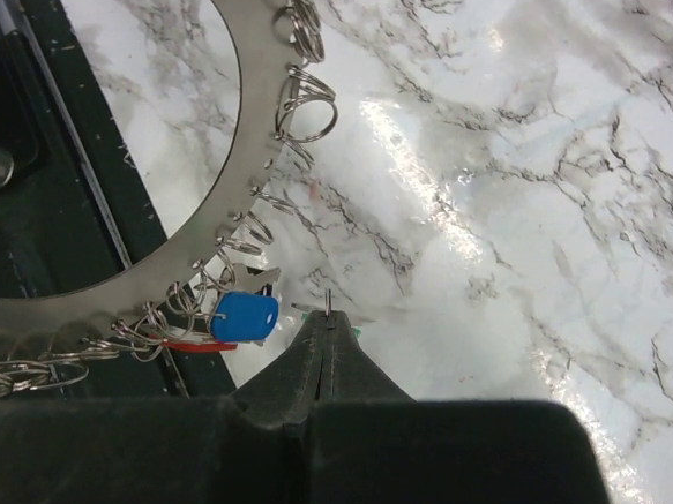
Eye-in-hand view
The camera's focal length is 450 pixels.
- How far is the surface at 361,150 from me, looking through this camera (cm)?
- 25.6cm
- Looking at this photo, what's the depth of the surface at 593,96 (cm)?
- 23.2cm
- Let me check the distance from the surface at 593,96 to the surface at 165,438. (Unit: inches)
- 10.4in
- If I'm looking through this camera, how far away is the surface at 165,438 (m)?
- 0.032m
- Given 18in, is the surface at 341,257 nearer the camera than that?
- Yep
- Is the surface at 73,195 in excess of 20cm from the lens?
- Yep
